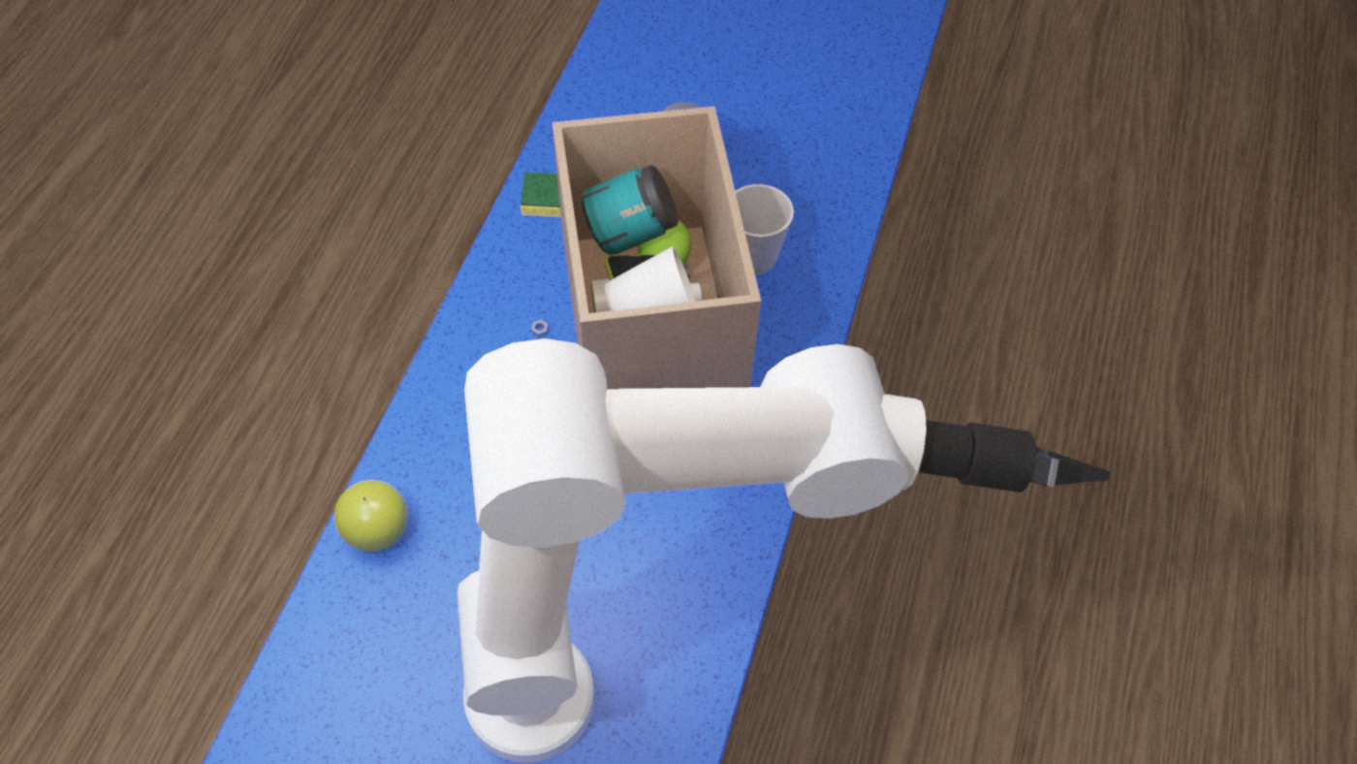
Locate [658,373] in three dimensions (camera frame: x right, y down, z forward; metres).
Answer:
(-0.023, -0.010, 1.480)

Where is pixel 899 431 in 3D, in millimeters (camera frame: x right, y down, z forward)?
(188, 42, 1066)

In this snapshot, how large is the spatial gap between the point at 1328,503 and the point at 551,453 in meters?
1.95

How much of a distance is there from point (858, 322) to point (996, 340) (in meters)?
0.28

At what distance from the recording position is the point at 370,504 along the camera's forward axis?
4.612 ft

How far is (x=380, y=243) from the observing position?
8.519 feet

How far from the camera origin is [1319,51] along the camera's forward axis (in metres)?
2.96

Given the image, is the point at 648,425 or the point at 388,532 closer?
the point at 648,425

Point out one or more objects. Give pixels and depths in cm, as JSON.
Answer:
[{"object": "jar", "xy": [629, 209], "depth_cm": 153.1}]

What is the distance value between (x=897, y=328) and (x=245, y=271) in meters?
1.32

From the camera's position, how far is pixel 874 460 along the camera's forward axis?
103.2 cm

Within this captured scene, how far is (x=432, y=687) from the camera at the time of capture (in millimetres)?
1371

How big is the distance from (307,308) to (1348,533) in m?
2.01

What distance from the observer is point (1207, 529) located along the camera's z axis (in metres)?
2.28

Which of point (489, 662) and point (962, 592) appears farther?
point (962, 592)

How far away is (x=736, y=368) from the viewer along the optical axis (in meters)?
1.50

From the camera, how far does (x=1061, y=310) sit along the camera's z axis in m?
2.54

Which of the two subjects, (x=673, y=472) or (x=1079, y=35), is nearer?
(x=673, y=472)
